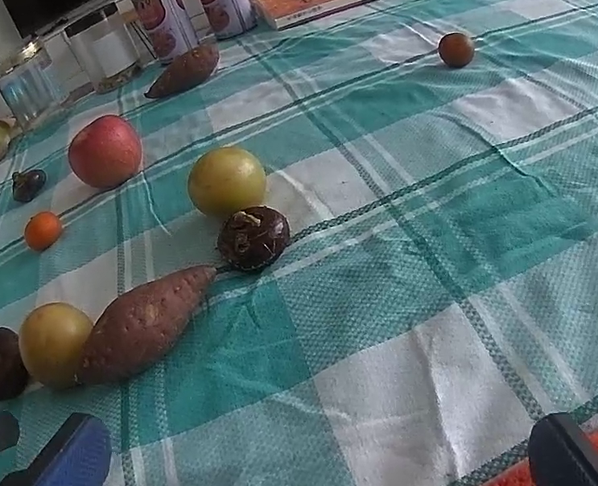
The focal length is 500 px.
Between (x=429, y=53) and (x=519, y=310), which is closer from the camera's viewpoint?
(x=519, y=310)

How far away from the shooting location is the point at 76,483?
92mm

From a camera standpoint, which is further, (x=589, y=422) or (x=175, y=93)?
(x=175, y=93)

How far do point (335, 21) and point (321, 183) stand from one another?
0.348m

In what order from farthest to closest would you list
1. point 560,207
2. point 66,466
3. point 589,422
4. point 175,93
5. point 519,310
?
point 175,93 > point 560,207 > point 519,310 > point 589,422 > point 66,466

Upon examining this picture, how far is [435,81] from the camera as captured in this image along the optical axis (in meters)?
0.393

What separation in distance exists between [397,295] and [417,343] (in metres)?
0.031

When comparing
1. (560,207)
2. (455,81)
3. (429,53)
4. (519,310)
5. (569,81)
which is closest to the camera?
(519,310)

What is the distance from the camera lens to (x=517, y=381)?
188mm

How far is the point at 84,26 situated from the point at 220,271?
520 mm

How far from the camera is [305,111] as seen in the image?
1.368 ft

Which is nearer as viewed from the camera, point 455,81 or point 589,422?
point 589,422

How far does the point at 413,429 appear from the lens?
0.188m

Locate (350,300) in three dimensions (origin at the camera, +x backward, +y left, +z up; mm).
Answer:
(-249, -26, -29)

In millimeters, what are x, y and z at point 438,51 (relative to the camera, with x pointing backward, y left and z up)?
(-409, -123, 173)

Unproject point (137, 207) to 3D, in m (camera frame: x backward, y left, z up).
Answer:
(-0.380, 0.129, 0.029)

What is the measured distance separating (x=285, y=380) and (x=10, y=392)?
0.183 metres

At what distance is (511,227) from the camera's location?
251mm

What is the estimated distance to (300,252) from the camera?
286mm

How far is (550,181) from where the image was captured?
0.267 metres

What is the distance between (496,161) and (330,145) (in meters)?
0.125

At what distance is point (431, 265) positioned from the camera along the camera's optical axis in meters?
0.248
